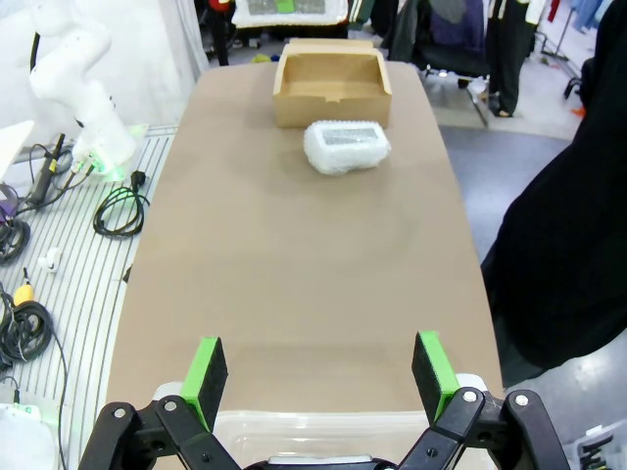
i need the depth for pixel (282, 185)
26.0 in
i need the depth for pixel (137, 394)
17.8 in
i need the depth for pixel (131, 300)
21.1 in
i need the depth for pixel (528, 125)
87.2 in
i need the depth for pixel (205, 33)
107.7 in
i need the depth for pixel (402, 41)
78.9 in
